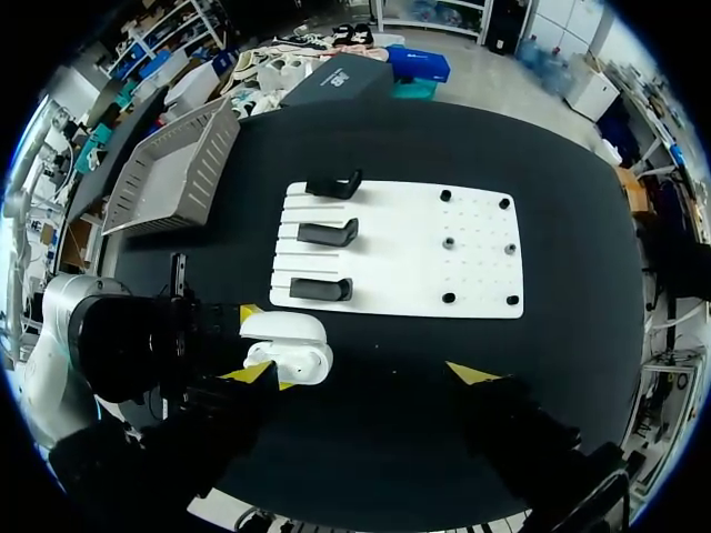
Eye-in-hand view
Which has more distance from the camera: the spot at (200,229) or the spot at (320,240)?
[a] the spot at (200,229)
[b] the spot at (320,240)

a

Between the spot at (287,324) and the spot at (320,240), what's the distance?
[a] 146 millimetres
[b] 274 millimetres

a

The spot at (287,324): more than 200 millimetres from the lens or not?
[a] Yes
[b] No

b

